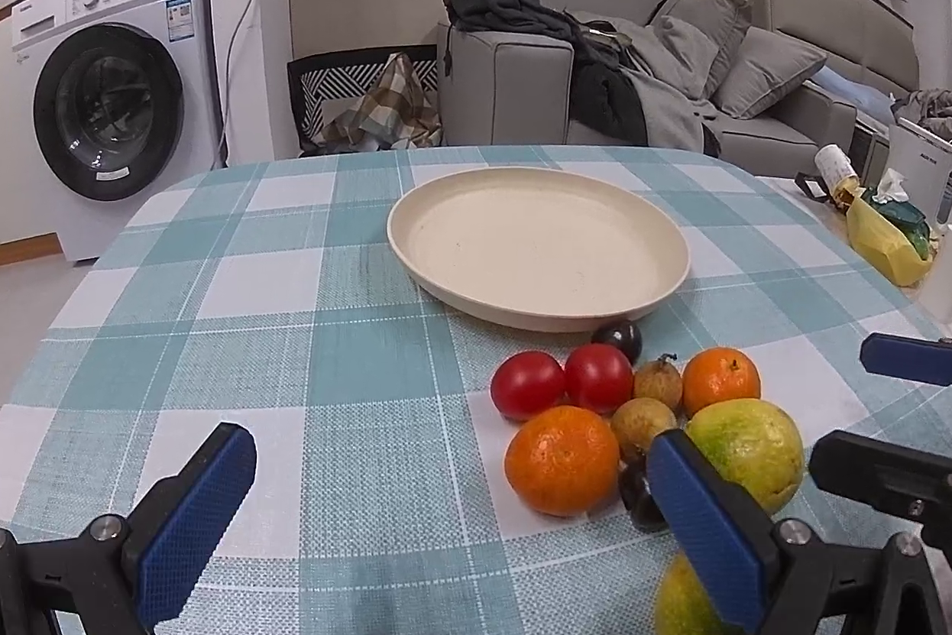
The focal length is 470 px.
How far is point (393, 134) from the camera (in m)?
1.466
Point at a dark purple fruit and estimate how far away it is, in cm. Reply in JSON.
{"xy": [622, 335], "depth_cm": 21.6}
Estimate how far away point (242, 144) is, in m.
1.098
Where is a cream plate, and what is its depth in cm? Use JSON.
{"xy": [537, 250], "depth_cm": 31.6}
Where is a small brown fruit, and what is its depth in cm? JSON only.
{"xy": [655, 380], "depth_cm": 19.0}
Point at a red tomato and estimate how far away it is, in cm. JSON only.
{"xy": [529, 384], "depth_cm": 18.9}
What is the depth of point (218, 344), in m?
0.239
